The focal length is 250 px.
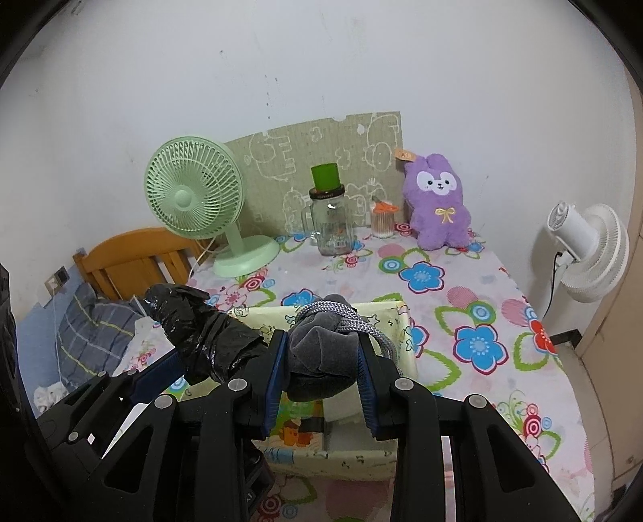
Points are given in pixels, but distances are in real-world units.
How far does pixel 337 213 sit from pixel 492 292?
1.062 feet

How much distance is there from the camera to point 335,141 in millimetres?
516

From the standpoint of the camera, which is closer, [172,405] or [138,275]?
[172,405]

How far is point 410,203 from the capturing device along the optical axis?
498 mm

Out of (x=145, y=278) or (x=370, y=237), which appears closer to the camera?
(x=370, y=237)

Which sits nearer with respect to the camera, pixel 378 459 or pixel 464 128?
pixel 378 459

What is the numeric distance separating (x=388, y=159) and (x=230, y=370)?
557 mm

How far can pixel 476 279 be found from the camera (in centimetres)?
37.3

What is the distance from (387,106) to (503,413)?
1.966 ft

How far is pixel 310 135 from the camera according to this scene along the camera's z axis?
514 mm

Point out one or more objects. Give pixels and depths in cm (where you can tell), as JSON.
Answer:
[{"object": "floral tablecloth", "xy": [474, 305], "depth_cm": 32.7}, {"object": "grey braided cord", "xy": [351, 323]}, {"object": "white floor fan", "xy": [591, 249]}]

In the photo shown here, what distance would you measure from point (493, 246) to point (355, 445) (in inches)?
26.44

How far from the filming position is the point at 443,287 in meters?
0.38

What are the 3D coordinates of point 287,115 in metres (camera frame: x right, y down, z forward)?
(-0.074, -0.375, 0.490)

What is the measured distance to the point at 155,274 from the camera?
791 mm

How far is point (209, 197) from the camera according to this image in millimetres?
396

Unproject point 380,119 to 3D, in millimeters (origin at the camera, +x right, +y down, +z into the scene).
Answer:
(140, -354, 471)

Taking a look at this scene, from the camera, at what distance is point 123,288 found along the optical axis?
87.8 cm
